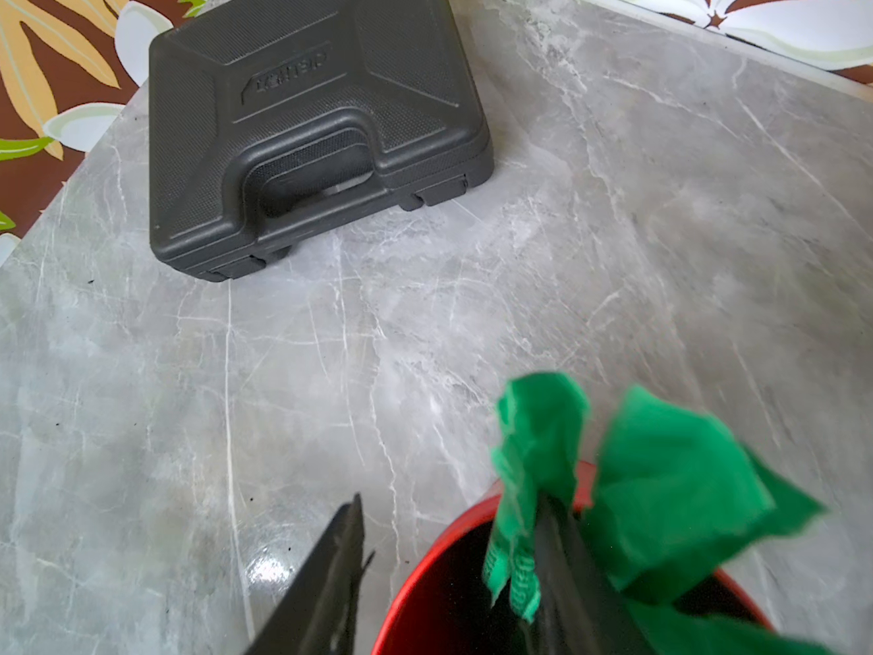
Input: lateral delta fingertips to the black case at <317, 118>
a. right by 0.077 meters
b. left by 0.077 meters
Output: b. left by 0.077 meters
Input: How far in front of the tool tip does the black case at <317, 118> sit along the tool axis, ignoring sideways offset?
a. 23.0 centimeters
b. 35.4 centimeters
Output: a. 23.0 centimeters
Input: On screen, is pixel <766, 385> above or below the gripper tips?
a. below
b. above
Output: b. above
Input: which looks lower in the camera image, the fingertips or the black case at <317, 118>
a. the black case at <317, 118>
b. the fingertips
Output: b. the fingertips
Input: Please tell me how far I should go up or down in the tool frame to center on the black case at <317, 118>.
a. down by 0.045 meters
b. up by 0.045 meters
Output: b. up by 0.045 meters
